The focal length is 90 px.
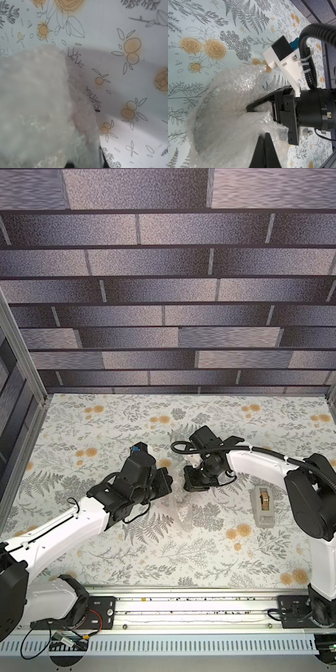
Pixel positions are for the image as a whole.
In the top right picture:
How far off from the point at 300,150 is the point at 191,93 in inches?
15.05

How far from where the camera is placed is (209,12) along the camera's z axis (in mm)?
213

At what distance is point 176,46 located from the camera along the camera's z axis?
0.580ft

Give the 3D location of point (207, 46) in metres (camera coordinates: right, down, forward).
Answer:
(-0.089, -0.070, 0.203)

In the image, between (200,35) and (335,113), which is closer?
(335,113)

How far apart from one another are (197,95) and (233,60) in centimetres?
10.1

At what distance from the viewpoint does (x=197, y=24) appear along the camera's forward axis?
198 millimetres

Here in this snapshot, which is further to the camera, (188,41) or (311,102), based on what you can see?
(188,41)

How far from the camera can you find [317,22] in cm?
56.1

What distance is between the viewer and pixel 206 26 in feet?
0.68

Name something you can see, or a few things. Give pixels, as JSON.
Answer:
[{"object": "bowl", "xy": [201, 128]}, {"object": "crinkly clear mound", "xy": [232, 90]}]

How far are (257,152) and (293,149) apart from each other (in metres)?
0.32

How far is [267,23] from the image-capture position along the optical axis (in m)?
0.31

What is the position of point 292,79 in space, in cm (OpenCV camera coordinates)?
(6.2, -0.6, 13.6)

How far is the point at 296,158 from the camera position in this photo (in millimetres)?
311

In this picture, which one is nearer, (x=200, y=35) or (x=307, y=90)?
(x=307, y=90)

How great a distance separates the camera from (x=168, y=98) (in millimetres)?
164

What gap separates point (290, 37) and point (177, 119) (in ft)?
1.39
